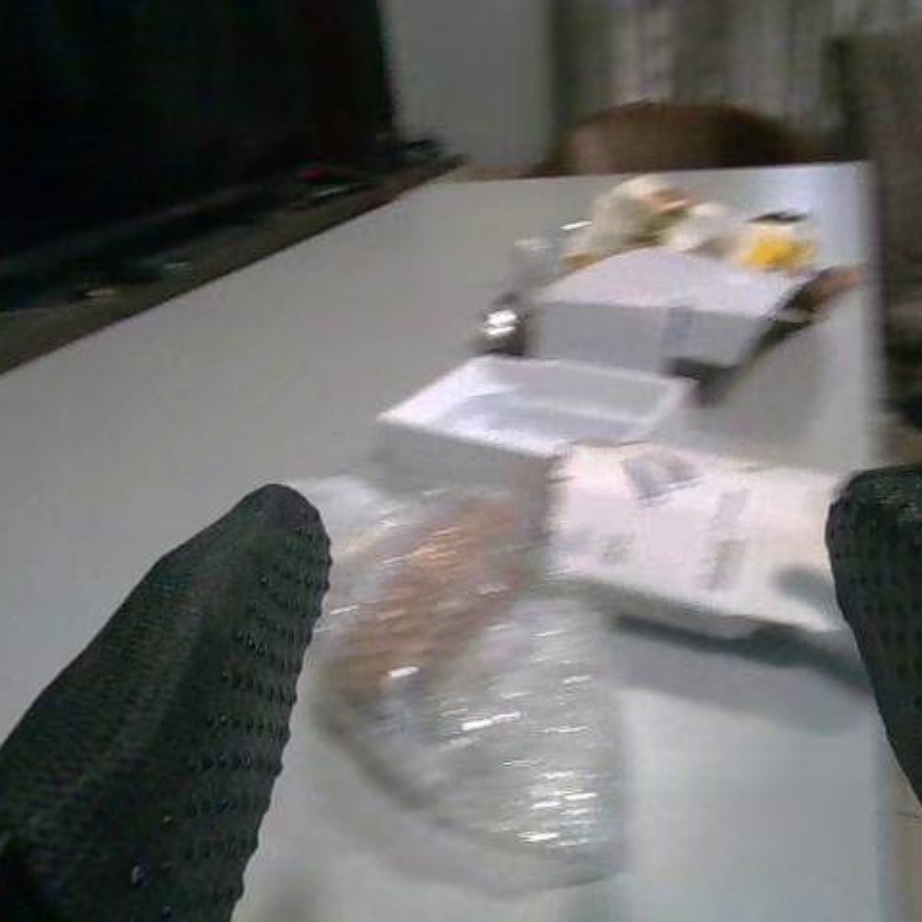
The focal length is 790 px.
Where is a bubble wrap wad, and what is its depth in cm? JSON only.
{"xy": [463, 686], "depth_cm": 26.2}
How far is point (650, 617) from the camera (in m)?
0.288
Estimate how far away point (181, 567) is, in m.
0.076
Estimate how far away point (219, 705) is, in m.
0.068
